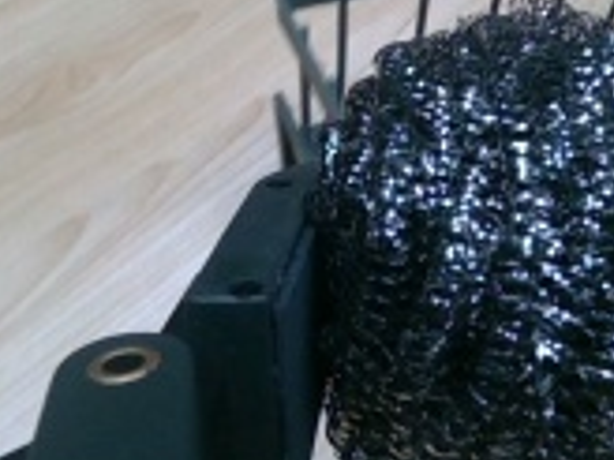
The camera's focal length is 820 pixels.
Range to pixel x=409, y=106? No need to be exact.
Roughly 0.09 m.
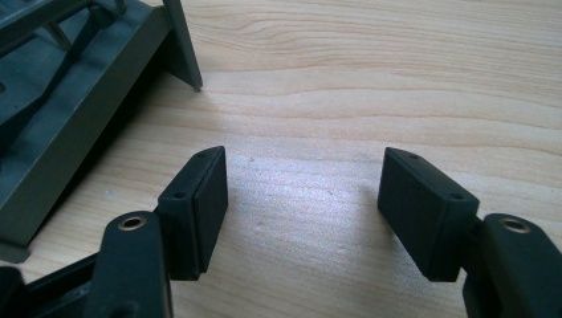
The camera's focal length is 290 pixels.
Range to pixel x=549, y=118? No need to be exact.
Roughly 0.13 m.
